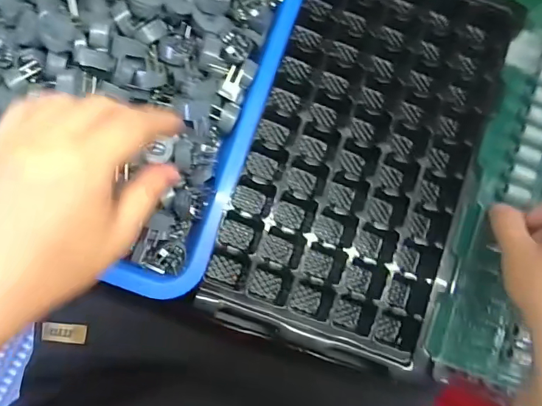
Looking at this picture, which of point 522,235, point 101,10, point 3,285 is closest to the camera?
point 3,285

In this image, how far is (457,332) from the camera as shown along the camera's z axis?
1.305 ft

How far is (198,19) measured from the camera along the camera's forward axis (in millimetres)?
353

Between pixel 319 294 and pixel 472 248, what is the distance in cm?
14.4

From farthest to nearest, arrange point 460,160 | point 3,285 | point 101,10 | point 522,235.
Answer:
point 460,160 → point 522,235 → point 101,10 → point 3,285

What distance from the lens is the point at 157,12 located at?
0.338 metres

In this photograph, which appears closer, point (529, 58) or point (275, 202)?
point (275, 202)

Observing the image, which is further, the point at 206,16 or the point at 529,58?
the point at 529,58

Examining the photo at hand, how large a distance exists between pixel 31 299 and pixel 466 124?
1.275 feet

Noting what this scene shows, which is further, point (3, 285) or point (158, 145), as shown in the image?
point (158, 145)

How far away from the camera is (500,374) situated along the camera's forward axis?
40.4cm

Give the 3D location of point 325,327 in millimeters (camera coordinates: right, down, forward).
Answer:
(42, 103, 361)

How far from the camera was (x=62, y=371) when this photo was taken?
42.2 cm

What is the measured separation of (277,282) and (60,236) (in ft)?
0.721

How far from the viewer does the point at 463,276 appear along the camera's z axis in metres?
0.409

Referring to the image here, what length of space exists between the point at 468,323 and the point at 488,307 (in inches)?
0.98

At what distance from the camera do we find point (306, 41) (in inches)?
16.43

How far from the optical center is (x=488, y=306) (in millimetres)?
410

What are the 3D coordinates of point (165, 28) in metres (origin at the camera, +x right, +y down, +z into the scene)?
(-0.091, -0.147, 0.353)

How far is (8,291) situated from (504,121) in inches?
17.34

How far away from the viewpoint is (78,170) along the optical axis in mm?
196

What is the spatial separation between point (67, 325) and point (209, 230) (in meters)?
0.227

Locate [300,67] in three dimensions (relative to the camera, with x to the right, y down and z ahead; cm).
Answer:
(2.5, -12.7, 41.1)
